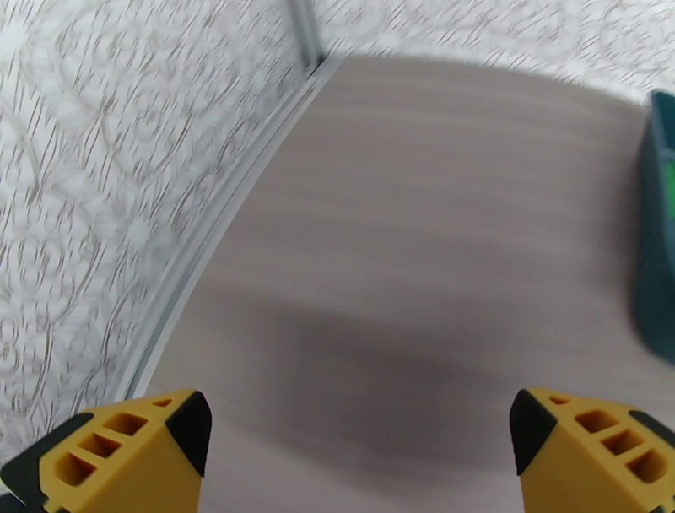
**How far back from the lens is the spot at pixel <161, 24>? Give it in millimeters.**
The spot at pixel <161, 24> sits about 217 mm away.

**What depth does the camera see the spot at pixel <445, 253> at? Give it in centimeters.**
Around 21.2 cm.

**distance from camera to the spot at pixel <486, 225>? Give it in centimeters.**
Roughly 21.9 cm from the viewpoint.

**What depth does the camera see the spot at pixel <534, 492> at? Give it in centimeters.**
6.8 cm from the camera.

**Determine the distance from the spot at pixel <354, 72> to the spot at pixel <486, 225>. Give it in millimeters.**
242 mm

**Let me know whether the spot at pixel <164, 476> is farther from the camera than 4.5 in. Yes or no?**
No

